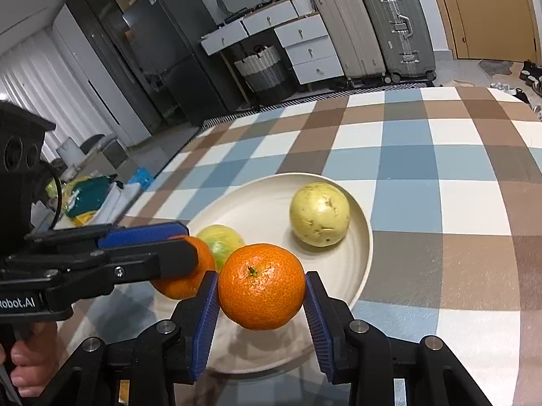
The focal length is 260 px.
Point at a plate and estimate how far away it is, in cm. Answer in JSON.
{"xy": [257, 208], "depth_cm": 27.5}
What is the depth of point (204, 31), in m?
1.82
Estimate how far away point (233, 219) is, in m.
0.28
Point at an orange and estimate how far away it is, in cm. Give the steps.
Position in the image: (261, 278)
Endpoints: (217, 286), (304, 286)
Span in pixels = 304 - 217 = 87 px
True span ≈ 3.8 cm
Distance from the camera = focal length * true span / span in pixels = 260 * 3.8 / 87 = 11.4 cm
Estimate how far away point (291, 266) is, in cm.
11.1
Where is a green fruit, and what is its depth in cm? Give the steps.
Position in the image: (319, 208)
Endpoints: (319, 182), (319, 246)
Span in pixels = 246 - 182 = 64 px
True span ≈ 4.8 cm
Distance from the camera = focal length * true span / span in pixels = 260 * 4.8 / 64 = 19.5 cm
